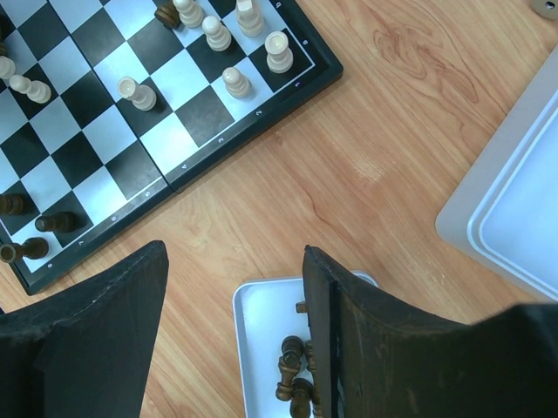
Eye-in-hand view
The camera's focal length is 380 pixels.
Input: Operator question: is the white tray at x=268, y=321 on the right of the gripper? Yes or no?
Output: yes
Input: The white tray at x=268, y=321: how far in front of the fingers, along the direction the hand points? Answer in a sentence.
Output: Depth-wise, along the approach, the white tray at x=268, y=321 lies in front of the fingers by 28 mm.
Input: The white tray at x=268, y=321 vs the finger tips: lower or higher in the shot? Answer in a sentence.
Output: In the shot, the white tray at x=268, y=321 appears lower than the finger tips.
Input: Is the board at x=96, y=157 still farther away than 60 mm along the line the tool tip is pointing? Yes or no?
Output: yes
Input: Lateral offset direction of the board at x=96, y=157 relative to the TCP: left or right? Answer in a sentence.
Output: From the hand's current position, the board at x=96, y=157 is to the left.
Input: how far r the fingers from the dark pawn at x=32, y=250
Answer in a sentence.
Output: The dark pawn at x=32, y=250 sits 192 mm from the gripper's fingertips.
